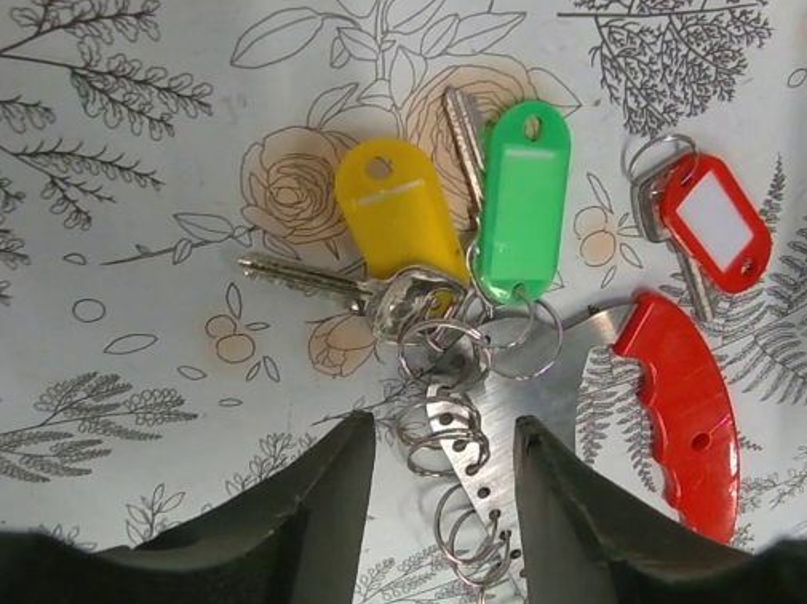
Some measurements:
Select the object farther from the gripper's fingertips: the red tag at (708, 213) or the yellow-tagged key.
Answer: the red tag
Compared to the yellow-tagged key, is the green tag at (531, 141) more to the left or to the right in this photo?
Answer: right
Does forward motion of 30 millimetres put the gripper's fingertips on the near side of the point level with the green tag at (531, 141)? Return a boolean.
Answer: true
